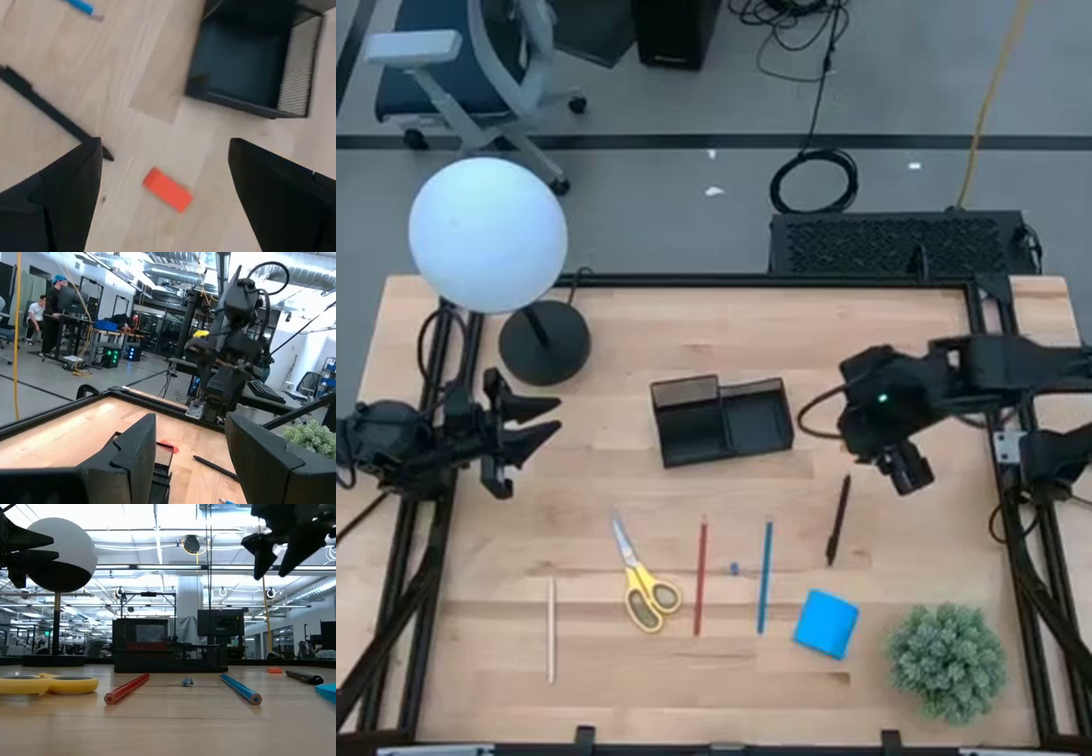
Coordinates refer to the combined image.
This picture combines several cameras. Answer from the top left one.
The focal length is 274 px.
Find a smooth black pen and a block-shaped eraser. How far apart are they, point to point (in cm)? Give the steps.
Smooth black pen: pixel (48, 110), depth ≈ 25.4 cm
Block-shaped eraser: pixel (168, 190), depth ≈ 26.9 cm
Offset across the image ≈ 13.8 cm
Depth offset = 26.9 - 25.4 = 1.5 cm
Total distance = √(offset across the image² + depth offset²) = √(13.8² + 1.5²) = 13.9 cm
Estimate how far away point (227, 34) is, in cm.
29.2
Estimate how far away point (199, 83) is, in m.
0.252
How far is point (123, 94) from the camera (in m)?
0.272
